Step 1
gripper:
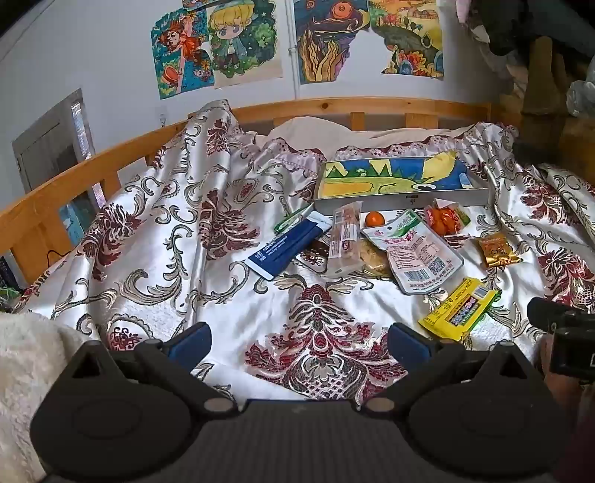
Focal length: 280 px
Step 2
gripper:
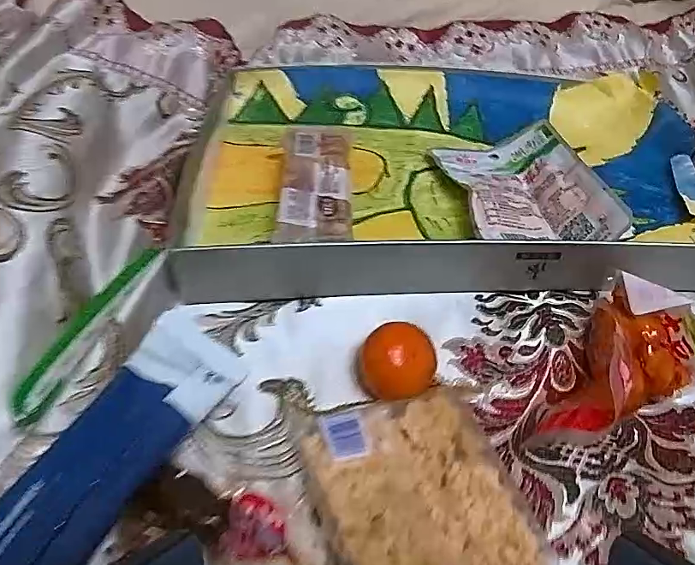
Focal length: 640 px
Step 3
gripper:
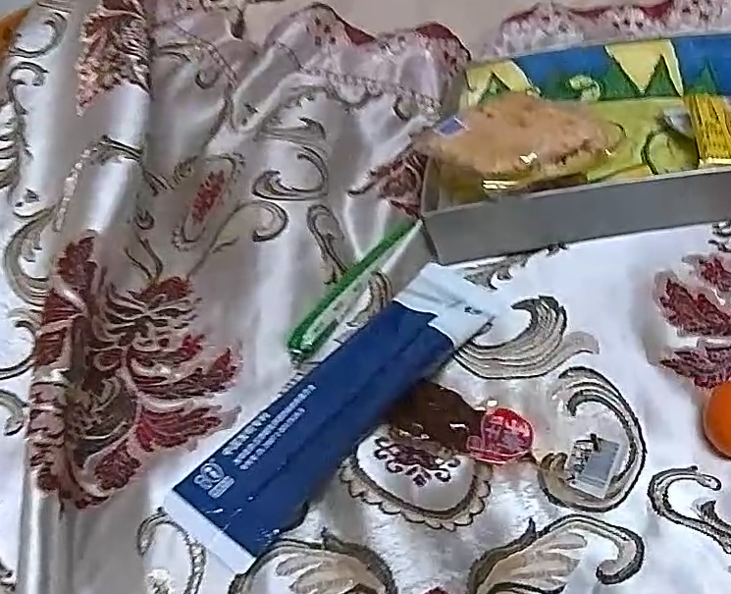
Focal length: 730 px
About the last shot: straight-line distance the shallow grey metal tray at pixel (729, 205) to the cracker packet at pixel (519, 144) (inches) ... 4.7
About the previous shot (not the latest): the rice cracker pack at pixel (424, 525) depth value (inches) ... 8.7
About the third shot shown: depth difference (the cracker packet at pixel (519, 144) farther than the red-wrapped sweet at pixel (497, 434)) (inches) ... 4.1
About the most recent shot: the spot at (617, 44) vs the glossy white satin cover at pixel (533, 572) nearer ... glossy white satin cover at pixel (533, 572)
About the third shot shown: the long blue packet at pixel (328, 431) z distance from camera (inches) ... 11.3
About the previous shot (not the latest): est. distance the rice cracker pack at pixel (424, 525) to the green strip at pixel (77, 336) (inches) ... 6.8
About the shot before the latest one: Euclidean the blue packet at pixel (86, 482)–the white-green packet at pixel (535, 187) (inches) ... 12.6
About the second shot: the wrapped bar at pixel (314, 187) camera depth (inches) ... 13.9
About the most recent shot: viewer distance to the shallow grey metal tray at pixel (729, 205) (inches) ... 14.0
